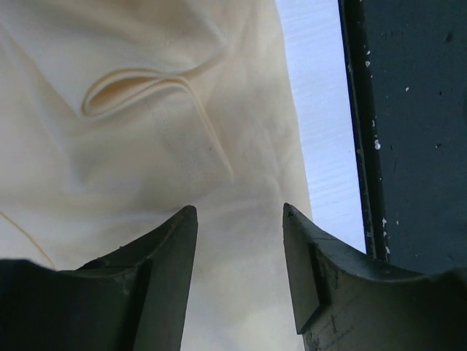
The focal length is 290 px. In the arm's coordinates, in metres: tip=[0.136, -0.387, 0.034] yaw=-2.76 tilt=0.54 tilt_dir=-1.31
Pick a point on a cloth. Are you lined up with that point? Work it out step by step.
Cloth: at (147, 109)
Where the gripper would land: (237, 199)
Error right in the image ~ -0.045 m
Error up in the image ~ 0.052 m
Image right, in the arm's axes = (cos(yaw), sin(yaw)) = (cos(-2.76), sin(-2.76)) = (-0.928, -0.372)
Image up, in the arm's axes = (-sin(yaw), cos(yaw)) = (0.372, -0.928)
Move = error right * image right + error up * image up = -0.045 * (-0.928, -0.372) + 0.052 * (0.372, -0.928) = (0.061, -0.032) m
New position = tip + move = (0.136, -0.387) + (0.061, -0.032) = (0.197, -0.419) m
Length of the move = sqrt(0.061**2 + (-0.032)**2) = 0.069 m
Lined up (within 0.02 m)? 0.069 >= 0.02, so no
